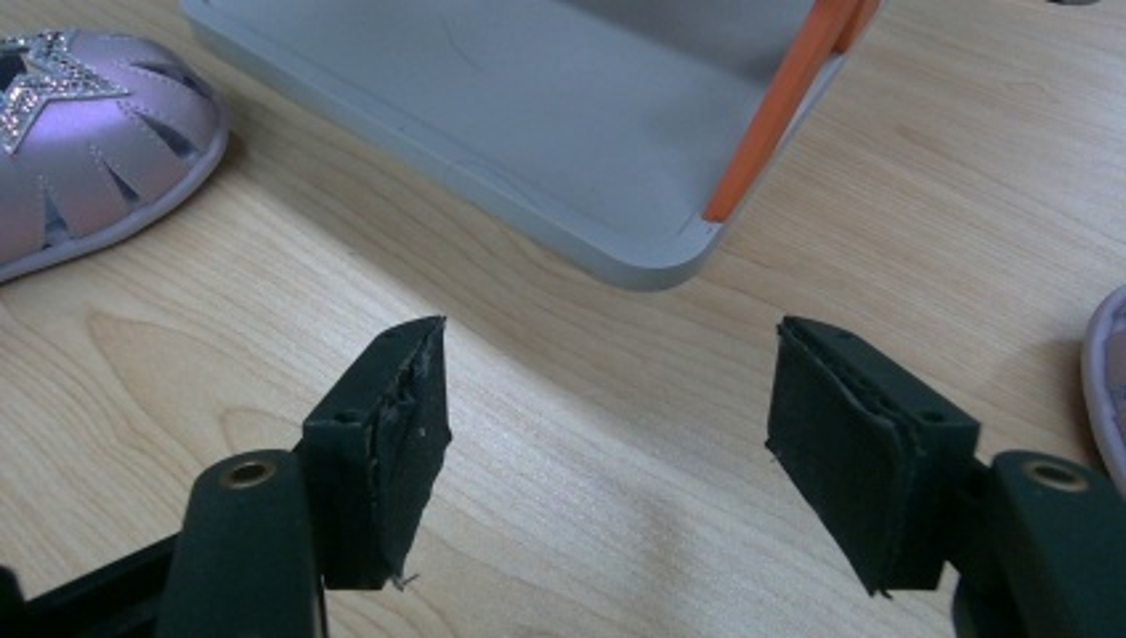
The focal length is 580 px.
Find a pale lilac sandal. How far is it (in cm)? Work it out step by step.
Position in the image: (110, 112)
Edges: (114, 35), (114, 243)
Apparent span = 243 - 35 = 208 px
Actual span: about 6.3 cm
Depth = focal length * actual span / apparent span = 580 * 6.3 / 208 = 17.6 cm
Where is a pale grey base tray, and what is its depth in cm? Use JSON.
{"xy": [569, 107], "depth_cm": 21.0}
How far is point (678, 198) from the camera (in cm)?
18.9
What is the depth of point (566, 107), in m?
0.210
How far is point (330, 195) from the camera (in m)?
0.197
